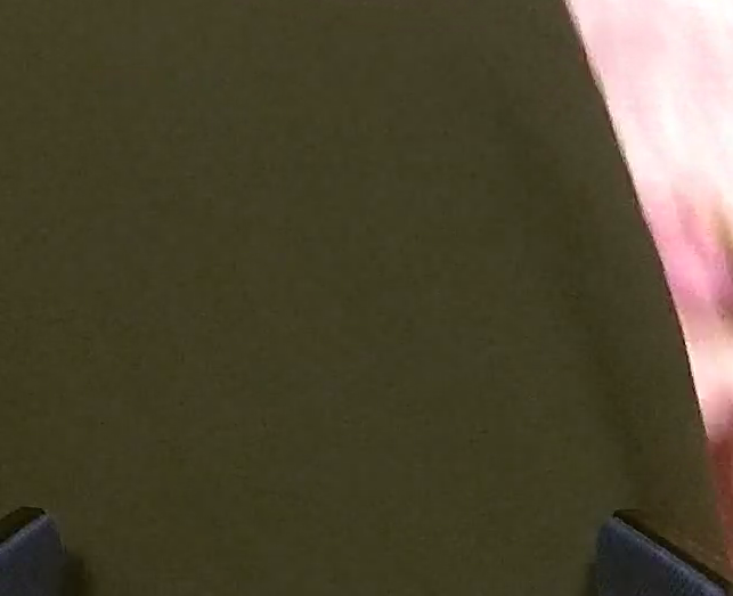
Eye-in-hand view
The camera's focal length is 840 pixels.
**Question:** distance from camera to the spot at column 506, row 466? (in m) No need to be exact.
**Answer:** 0.17

**Question:** In three-dimensional space, how far apart are the spot at column 687, row 47 and the spot at column 506, row 466? (in m) No need to be exact.
**Answer:** 0.13

**Question:** The spot at column 408, row 37 is how far from the spot at column 508, row 2? (in m) No need to be exact.
**Answer:** 0.03

**Question:** What is the distance between the spot at column 266, row 6 and the spot at column 486, row 394, measured point to point? (in m) No need to be exact.
**Answer:** 0.11

**Question:** Compute the depth of the spot at column 266, row 6 in camera coordinates. (in m) No need to be exact.
**Answer:** 0.20

**Question:** Which lies at the greater depth: the spot at column 486, row 394 or the spot at column 408, row 37?
**Answer:** spot at column 408, row 37

